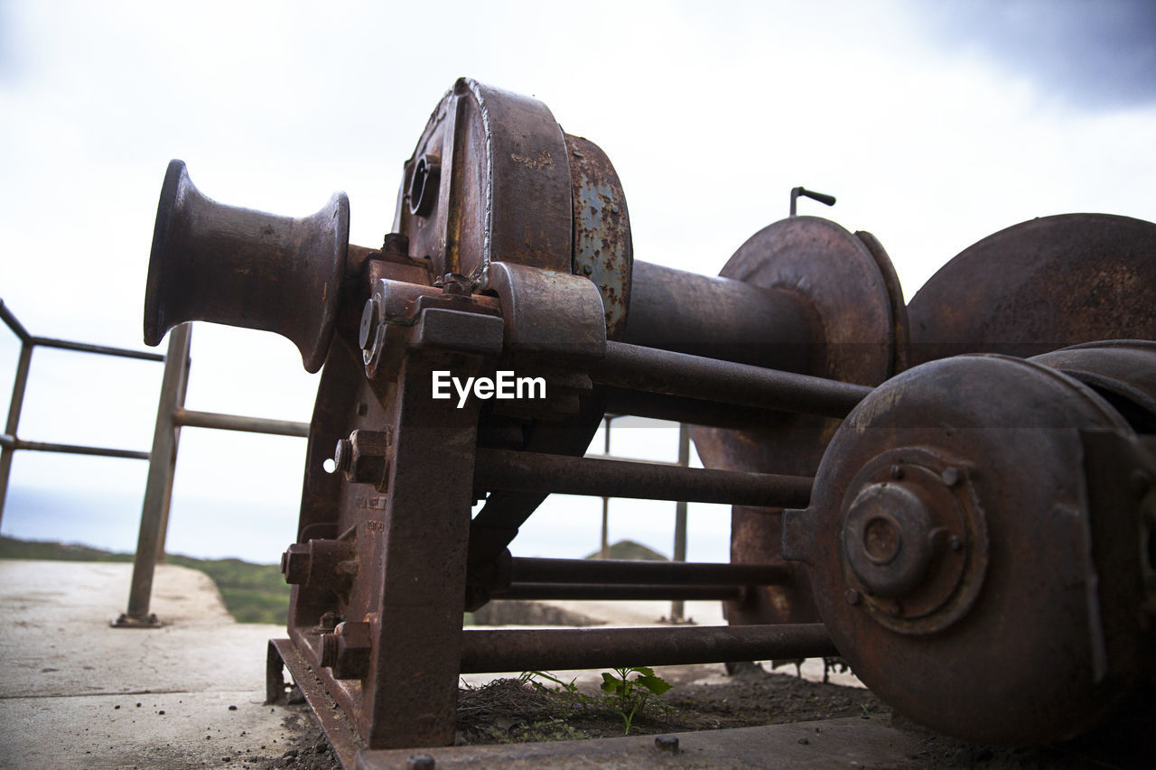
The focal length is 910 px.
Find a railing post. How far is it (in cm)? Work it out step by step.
Position in the image: (159, 484)
Opposite edges: (135, 626), (181, 324)
Span in the image = √((181 − 135)² + (626 − 324)²) = 305 px
Actual span ≈ 80.0 cm
Distance from the camera = focal length × actual span ÷ span in the image = 910 × 80.0 ÷ 305 = 238.7 cm
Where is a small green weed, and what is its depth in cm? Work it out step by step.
Position in the image: (614, 691)
Opposite edges: (518, 680), (668, 689)
Span in the image = √((668 − 518)² + (689 − 680)²) = 150 px
Actual span ≈ 26.1 cm
Distance from the camera = focal length × actual span ÷ span in the image = 910 × 26.1 ÷ 150 = 158.3 cm
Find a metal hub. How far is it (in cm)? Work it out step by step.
Position in the image: (912, 540)
Opposite edges: (908, 448), (919, 633)
Span in the image = √((919 − 908)² + (633 − 448)²) = 185 px
Actual span ≈ 21.4 cm
Distance from the camera = focal length × actual span ÷ span in the image = 910 × 21.4 ÷ 185 = 105.3 cm
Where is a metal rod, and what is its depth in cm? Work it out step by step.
Position in the image: (638, 647)
Opposite edges: (461, 651), (829, 641)
Span in the image = √((829 − 461)² + (651 − 641)²) = 368 px
Actual span ≈ 56.3 cm
Distance from the camera = focal length × actual span ÷ span in the image = 910 × 56.3 ÷ 368 = 139.2 cm
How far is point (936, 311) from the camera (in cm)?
206.5
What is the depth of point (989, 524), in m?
0.998
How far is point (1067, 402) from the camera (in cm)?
99.0
